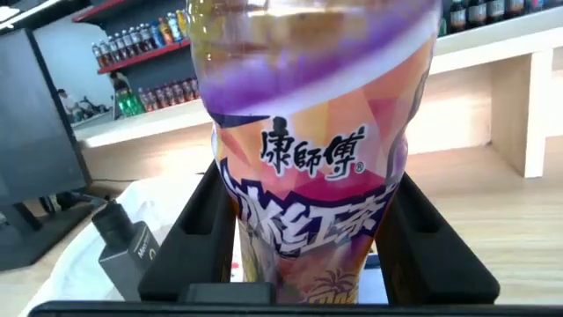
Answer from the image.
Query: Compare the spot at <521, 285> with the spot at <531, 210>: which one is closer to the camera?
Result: spot at <521, 285>
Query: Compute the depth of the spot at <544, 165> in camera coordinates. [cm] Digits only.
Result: 41.0
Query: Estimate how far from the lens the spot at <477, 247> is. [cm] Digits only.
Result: 32.8
